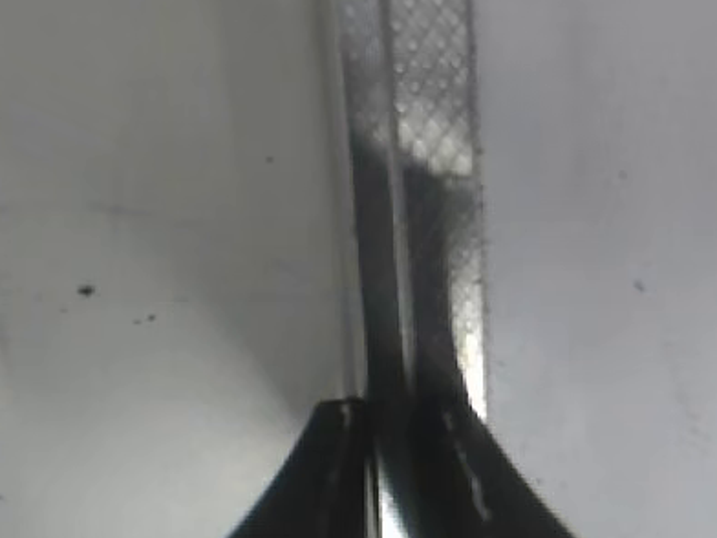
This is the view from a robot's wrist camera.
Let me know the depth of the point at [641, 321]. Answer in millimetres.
118 mm.
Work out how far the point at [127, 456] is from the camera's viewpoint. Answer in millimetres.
121 mm.
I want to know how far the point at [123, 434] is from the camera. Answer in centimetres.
11.9 cm.
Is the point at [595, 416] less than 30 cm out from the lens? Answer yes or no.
Yes.
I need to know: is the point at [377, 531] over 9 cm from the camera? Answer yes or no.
Yes.
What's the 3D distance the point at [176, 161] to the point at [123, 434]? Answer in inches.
1.5 in.
